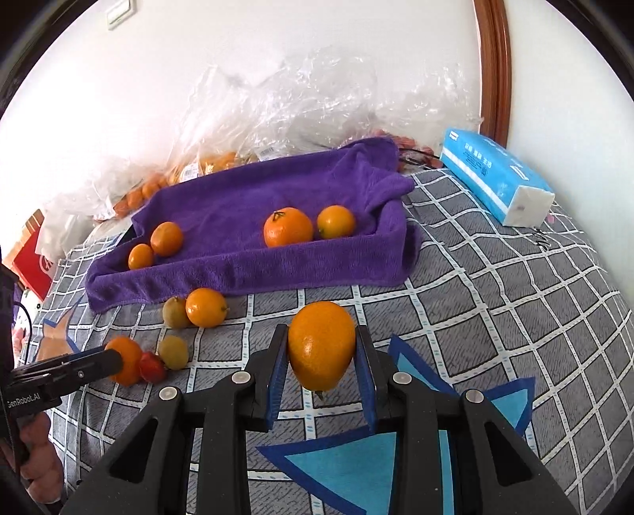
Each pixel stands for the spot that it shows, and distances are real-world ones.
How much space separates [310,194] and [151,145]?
449 millimetres

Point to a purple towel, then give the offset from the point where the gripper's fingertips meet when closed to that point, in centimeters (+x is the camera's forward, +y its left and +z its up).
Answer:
(253, 273), offset (5.6, 5.3, 3.4)

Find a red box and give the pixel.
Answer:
(33, 259)

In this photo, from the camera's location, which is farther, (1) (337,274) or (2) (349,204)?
(2) (349,204)

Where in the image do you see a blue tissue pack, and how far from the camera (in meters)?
(495, 180), 0.204 meters

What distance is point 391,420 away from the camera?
6.5 cm

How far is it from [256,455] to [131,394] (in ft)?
0.391

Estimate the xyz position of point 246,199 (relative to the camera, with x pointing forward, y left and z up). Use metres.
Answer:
(0.311, 0.102, 0.097)

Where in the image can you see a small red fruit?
(152,368)

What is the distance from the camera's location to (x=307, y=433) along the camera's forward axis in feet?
0.378

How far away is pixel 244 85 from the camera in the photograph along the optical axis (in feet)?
1.051

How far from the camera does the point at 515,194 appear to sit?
0.584 feet

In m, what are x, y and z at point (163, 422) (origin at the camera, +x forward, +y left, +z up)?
(0.050, 0.047, -0.045)

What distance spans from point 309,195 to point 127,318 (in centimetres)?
25.4

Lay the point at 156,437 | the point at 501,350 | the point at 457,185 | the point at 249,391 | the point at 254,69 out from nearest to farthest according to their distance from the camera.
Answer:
the point at 156,437
the point at 249,391
the point at 501,350
the point at 457,185
the point at 254,69

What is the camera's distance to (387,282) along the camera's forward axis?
182 mm

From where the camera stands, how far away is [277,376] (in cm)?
8.4

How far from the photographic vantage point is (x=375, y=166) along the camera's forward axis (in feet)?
1.008

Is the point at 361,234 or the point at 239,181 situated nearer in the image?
the point at 361,234

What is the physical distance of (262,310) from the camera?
0.188 metres

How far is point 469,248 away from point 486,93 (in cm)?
47.3
